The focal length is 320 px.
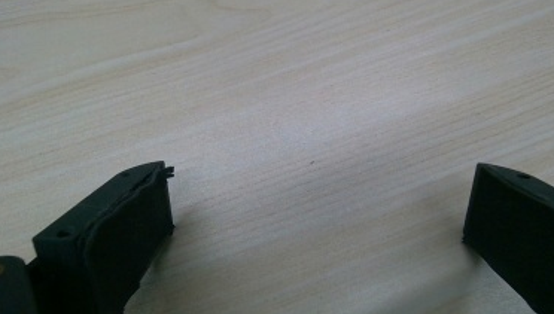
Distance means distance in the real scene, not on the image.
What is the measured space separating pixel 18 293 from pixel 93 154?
0.230 feet

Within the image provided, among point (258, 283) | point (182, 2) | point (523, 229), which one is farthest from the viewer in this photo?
point (182, 2)

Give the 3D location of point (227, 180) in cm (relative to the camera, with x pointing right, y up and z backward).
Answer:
(-1.6, -0.8, -10.7)

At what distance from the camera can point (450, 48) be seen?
0.13 meters

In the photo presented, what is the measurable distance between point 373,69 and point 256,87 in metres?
0.05

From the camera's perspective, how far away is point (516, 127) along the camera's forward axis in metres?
0.11

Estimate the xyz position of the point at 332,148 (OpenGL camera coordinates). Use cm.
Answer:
(1.9, 0.3, -11.1)

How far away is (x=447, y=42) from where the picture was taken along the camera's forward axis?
0.434 ft

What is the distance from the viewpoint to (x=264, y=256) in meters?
0.10

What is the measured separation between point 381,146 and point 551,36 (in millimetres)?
95

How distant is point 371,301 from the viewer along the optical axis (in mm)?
89

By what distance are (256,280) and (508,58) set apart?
13.0cm

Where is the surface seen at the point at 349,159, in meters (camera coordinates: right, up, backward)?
(0.025, -0.001, -0.109)

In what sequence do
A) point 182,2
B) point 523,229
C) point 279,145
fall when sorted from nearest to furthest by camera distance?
point 523,229 < point 279,145 < point 182,2

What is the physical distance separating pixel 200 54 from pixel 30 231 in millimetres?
86

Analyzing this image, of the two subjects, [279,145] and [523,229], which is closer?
[523,229]

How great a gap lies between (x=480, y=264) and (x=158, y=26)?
0.496 feet

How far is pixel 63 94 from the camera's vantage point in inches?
5.02

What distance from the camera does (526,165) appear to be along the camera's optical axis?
0.10 metres

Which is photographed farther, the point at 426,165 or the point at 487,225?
the point at 426,165

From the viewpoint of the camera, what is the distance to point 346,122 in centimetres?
11.6

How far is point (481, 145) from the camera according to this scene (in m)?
0.11

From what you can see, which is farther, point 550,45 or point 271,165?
point 550,45
